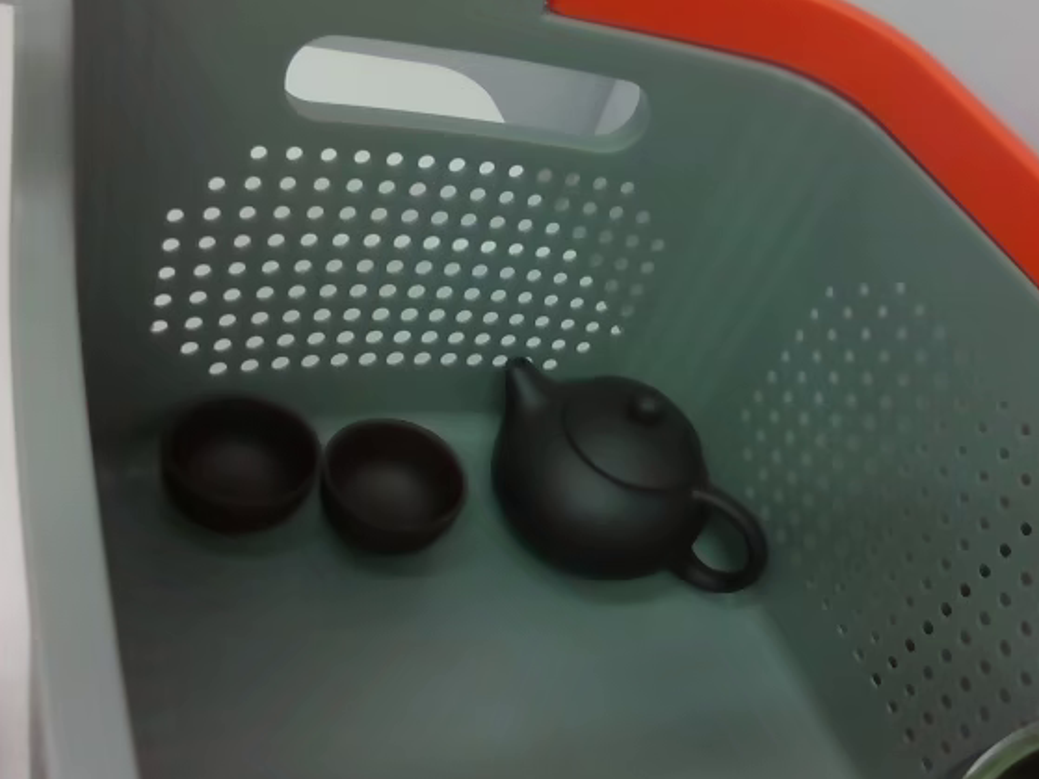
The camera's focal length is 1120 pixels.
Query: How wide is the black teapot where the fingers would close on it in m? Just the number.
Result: 0.084
